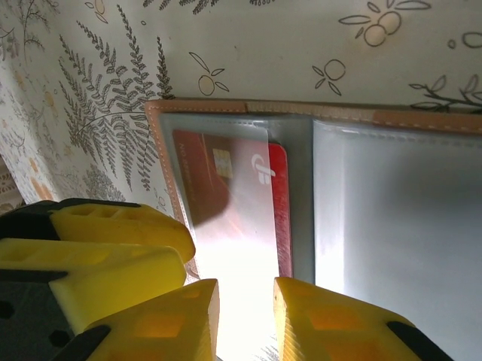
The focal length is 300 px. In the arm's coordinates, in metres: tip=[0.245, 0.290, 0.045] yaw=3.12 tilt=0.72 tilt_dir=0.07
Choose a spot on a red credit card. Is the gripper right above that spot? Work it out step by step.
Red credit card: pixel (236, 193)
Spot straight below the gripper: (285, 254)
Gap right in the picture: about -0.022 m
Gap up in the picture: about 0.019 m
Picture right, in the arm's axes = (cos(yaw), sin(yaw)) = (cos(3.12), sin(3.12)) = (-1.000, 0.022)
Picture up, in the arm's axes = (-sin(yaw), cos(yaw)) = (-0.022, -1.000)
Move = gap right * picture right + gap up * picture up = -0.022 * (-1.000, 0.022) + 0.019 * (-0.022, -1.000) = (0.022, -0.019) m
New position = tip + move = (0.245, 0.290) + (0.022, -0.019) = (0.267, 0.271) m
Distance to move = sqrt(0.022^2 + (-0.019)^2) = 0.029 m
Lined up (within 0.02 m)? 0.029 >= 0.02, so no
